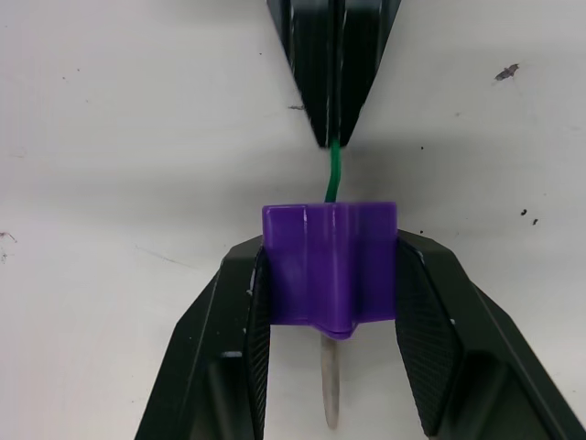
Which is at less depth: point column 334, row 276 or point column 552, row 197? Point column 334, row 276
I need to know if point column 509, row 174 is closer than 4.9 centimeters to the camera. No
Please identify which of point column 104, row 148 and point column 269, row 313 is nearest the camera. Point column 269, row 313
Guess how far point column 312, row 160 is from the lens. 10.2 centimeters
Let me check the distance from point column 509, row 174 to point column 167, row 286. 10.4 centimeters
What depth does the camera see point column 167, row 286 at? 10.4 centimeters
